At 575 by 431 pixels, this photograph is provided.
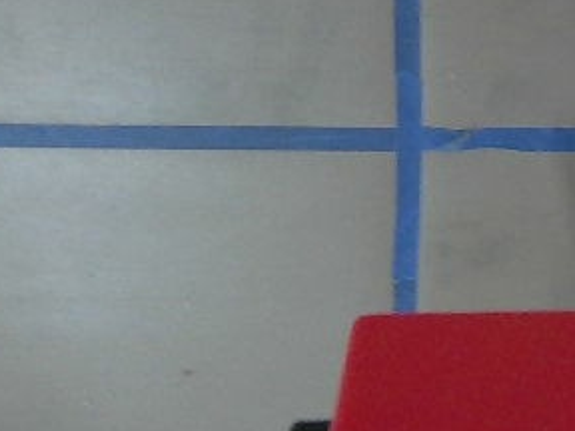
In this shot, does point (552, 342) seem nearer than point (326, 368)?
Yes

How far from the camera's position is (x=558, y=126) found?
1.116 ft

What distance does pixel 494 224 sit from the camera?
36.3 cm

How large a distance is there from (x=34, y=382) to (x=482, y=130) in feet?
0.736

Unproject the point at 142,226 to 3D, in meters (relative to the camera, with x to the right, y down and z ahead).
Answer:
(-0.057, 0.004, 0.386)

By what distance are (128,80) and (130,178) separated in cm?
4.1

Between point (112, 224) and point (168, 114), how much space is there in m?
0.055

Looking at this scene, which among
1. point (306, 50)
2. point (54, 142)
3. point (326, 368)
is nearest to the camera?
point (306, 50)

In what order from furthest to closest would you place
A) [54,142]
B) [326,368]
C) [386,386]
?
1. [326,368]
2. [54,142]
3. [386,386]

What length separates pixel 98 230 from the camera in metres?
0.390

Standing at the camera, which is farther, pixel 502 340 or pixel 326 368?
pixel 326 368

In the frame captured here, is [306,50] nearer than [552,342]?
No

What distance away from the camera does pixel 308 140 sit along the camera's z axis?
0.358 meters

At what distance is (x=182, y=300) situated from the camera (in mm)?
400

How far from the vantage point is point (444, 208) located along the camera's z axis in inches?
14.28

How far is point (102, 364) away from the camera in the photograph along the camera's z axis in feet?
1.377

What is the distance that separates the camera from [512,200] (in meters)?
0.357

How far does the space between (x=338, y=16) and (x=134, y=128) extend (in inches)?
3.60

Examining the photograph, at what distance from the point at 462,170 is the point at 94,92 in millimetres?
143

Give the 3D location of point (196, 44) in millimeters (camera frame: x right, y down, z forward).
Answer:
(-34, -64, 348)

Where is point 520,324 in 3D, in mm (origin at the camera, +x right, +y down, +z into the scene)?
(40, 19, 158)

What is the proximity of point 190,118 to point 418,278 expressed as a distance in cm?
11.1

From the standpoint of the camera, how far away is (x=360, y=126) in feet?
1.157
